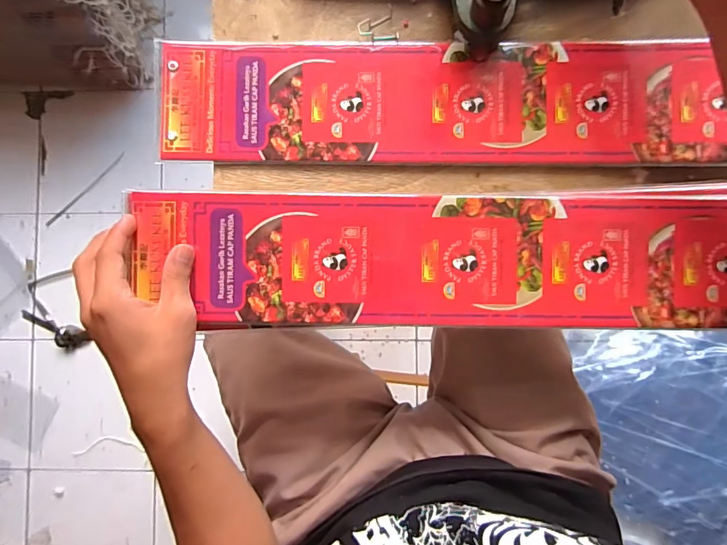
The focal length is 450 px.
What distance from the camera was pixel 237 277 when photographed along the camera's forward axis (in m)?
0.386

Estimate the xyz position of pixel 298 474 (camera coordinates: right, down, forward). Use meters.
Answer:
(-0.070, 0.218, 0.489)

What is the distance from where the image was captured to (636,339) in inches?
41.27

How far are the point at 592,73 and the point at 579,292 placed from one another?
20.1 cm

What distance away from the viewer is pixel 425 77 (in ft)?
1.368

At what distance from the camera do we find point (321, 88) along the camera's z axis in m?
0.417

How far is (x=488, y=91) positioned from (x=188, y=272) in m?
0.309

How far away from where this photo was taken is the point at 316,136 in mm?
415

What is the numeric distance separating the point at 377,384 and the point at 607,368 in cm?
74.2

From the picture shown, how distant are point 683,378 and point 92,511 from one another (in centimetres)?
150.1

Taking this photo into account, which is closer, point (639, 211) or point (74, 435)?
point (639, 211)

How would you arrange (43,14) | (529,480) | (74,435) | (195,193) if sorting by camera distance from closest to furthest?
(195,193)
(529,480)
(43,14)
(74,435)

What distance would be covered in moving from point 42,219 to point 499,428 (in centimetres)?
128.7

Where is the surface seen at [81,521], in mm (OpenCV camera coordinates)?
(-739, 653, 1185)

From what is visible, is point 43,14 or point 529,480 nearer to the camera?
point 529,480

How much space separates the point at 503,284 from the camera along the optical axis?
386 mm

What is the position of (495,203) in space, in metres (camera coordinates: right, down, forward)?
(0.112, -0.059, 0.387)

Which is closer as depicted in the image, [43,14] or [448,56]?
[448,56]

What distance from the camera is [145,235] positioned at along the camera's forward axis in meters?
0.386

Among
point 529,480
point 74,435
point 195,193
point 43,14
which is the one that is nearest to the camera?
point 195,193

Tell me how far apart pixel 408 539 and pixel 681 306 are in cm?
30.4

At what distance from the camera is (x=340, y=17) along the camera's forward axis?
0.422 metres

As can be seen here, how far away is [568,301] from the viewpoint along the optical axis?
38.6 centimetres
